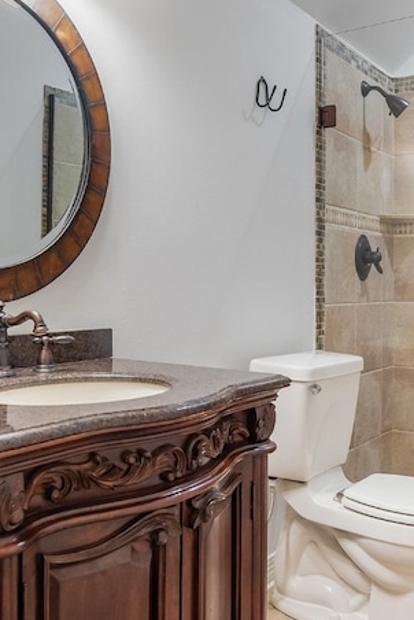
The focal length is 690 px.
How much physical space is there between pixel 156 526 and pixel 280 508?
4.85 feet

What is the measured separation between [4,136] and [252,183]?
1.01 metres

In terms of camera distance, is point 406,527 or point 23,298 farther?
point 406,527

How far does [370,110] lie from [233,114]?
1067 millimetres

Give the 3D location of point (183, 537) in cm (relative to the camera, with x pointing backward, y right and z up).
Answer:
(-119, -4, -39)

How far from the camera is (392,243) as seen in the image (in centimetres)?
322

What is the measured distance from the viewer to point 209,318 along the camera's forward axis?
217cm

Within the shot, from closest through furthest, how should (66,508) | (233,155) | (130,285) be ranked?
(66,508), (130,285), (233,155)

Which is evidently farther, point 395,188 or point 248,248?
point 395,188

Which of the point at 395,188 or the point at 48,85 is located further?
the point at 395,188

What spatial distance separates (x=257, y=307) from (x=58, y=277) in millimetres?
898

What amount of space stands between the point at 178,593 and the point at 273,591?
4.58ft

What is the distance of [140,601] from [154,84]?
1383 millimetres

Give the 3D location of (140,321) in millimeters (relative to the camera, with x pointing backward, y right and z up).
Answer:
(-1907, -183, -32)

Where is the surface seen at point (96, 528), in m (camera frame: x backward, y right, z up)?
(-1.05, -0.17, -0.33)

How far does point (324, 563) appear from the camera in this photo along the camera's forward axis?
233 cm

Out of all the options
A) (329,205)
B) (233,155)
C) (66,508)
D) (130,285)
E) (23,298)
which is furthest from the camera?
(329,205)

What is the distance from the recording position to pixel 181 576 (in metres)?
1.19

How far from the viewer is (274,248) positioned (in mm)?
2474

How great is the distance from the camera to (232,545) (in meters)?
1.37

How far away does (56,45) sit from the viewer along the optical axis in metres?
1.64

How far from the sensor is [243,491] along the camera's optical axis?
1394mm

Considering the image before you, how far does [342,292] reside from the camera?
2.89m
